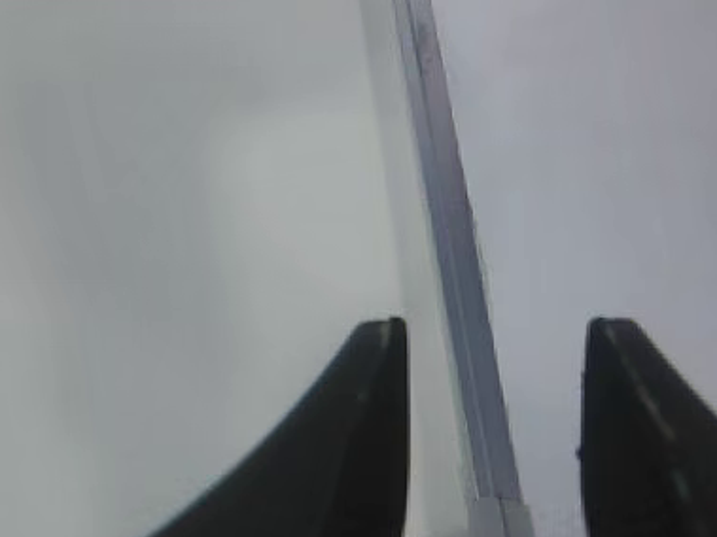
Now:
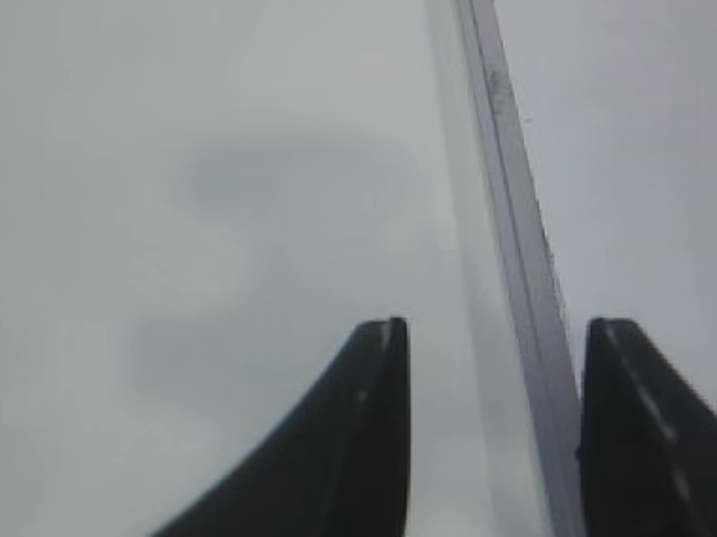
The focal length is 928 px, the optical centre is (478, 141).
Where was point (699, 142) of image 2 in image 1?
[611, 110]
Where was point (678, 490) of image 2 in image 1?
on the gripper
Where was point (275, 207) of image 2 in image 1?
[213, 167]
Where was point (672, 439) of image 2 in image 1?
on the gripper
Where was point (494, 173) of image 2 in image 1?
[423, 136]
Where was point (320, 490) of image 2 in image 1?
on the gripper
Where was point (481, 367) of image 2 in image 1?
[413, 332]
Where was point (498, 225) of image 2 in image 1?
[427, 193]
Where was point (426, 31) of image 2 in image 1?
out of view
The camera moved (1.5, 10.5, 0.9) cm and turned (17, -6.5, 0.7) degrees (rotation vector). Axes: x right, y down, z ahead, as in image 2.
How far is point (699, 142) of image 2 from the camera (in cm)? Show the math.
In image 1: (611, 110)
Lens distortion: small
Without the rotation = (611, 110) rotated by (-17, 6.5, -0.7) degrees = (730, 392)
Parallax in y = 392 − 142 = 250 px
Pixels from centre = 392 − 141 = 251 px
Depth = (focal length × move down − pixels from centre × move ahead) / parallax = (928 × 10.5 − 251 × 0.9) / 250 = (9744 − 225.9) / 250 = 9518.1 / 250 = 38.1 cm
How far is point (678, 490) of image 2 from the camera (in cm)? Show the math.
In image 1: it moves with the camera, so can't triangulate
Estimated depth ≈ 7.9 cm
